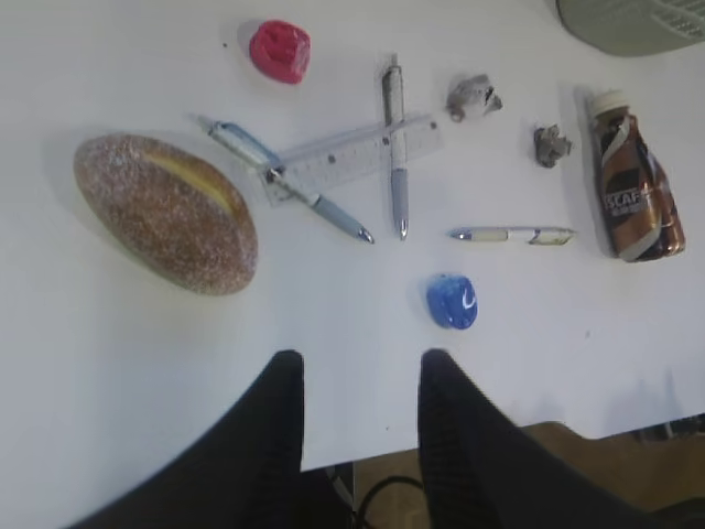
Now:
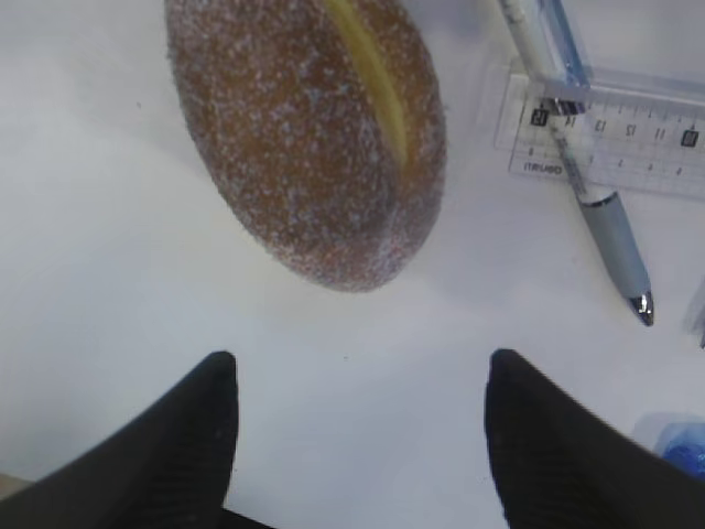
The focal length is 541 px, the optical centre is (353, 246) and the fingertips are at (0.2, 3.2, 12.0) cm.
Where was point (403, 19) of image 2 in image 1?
[199, 159]
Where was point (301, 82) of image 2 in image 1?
[178, 195]
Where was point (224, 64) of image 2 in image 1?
[144, 204]
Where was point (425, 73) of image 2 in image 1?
[220, 173]
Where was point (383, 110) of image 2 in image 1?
[212, 194]
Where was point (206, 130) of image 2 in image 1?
[147, 233]
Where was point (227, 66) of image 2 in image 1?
[145, 204]
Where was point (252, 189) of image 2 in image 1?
[180, 245]
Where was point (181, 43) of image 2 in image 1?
[117, 207]
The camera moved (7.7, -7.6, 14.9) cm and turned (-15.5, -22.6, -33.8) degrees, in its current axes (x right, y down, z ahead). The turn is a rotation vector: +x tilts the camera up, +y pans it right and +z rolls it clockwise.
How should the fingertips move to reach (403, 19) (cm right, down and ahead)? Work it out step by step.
In image 1: (199, 159)
Lens distortion: small
With the camera's turn undone = (199, 159) rotated by (15.5, 22.6, 33.8) degrees = (528, -8)
Disparity in x = 528 - 403 = 125 px
Pixels from centre = 528 - 353 = 175 px
Depth = (focal length × move right - pixels from centre × move ahead) / disparity = (541 × 7.7 - 175 × 14.9) / 125 = (4165.7 - 2607.5) / 125 = 1558.2 / 125 = 12.5 cm
Right of the camera = (x - centre x) × depth / focal length = (403 - 353) × 12.5 / 541 = 1.2 cm
Down from the camera = (y - centre y) × depth / focal length = (19 - 246) × 12.5 / 541 = -5.2 cm
From the fingertips = (right, down, depth) - fingertips = (1.2, -5.2, 12.5) - (0.2, 3.2, 12.0) = (1.0, -8.4, 0.5) cm
Would the fingertips close on that exact spot? no
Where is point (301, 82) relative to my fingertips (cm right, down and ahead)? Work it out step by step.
In image 1: (178, 195)
Lens distortion: small
With the camera's turn undone = (178, 195) rotated by (15.5, 22.6, 33.8) degrees = (486, 18)
Disparity in x = 486 - 301 = 185 px
Pixels from centre = 486 - 353 = 133 px
Depth = (focal length × move right - pixels from centre × move ahead) / disparity = (541 × 7.7 - 133 × 14.9) / 185 = (4165.7 - 1981.7) / 185 = 2184 / 185 = 11.8 cm
Right of the camera = (x - centre x) × depth / focal length = (301 - 353) × 11.8 / 541 = -1.1 cm
Down from the camera = (y - centre y) × depth / focal length = (82 - 246) × 11.8 / 541 = -3.6 cm
From the fingertips = (right, down, depth) - fingertips = (-1.1, -3.6, 11.8) - (0.2, 3.2, 12.0) = (-1.3, -6.8, -0.2) cm
Would the fingertips close on that exact spot? no
